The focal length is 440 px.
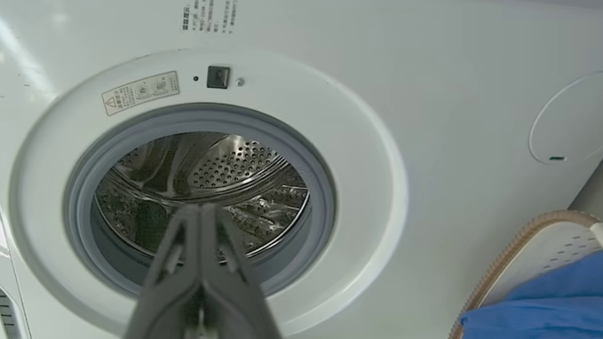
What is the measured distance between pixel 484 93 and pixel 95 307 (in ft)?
1.843

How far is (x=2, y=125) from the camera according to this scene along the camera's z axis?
1.274ft

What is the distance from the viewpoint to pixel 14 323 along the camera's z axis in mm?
556

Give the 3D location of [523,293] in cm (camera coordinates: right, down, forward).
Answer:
(24.3, 14.0, 54.9)

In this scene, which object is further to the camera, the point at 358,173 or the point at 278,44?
the point at 358,173

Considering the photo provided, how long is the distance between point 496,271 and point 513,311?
0.156 feet

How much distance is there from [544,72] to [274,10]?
0.922 ft

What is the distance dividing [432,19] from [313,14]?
0.110 metres

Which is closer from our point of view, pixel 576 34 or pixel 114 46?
pixel 114 46

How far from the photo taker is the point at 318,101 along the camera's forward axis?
0.476 m

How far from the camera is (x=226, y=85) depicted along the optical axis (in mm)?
442

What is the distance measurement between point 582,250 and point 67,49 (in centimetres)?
56.7

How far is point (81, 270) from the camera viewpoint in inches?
21.43

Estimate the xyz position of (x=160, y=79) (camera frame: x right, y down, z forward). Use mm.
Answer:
(-139, -91, 422)

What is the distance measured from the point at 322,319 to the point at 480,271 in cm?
22.5

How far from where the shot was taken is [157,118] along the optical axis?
0.446m

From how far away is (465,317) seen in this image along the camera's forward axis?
0.567m

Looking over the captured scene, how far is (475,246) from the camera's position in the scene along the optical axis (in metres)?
0.631

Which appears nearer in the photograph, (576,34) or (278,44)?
(278,44)

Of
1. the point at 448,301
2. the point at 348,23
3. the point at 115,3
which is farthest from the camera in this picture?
the point at 448,301

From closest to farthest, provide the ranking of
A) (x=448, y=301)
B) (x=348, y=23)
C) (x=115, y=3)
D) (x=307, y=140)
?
1. (x=115, y=3)
2. (x=348, y=23)
3. (x=307, y=140)
4. (x=448, y=301)

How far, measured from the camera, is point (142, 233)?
747 mm

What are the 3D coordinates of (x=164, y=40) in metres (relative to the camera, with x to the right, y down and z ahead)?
(-0.121, -0.117, 0.382)
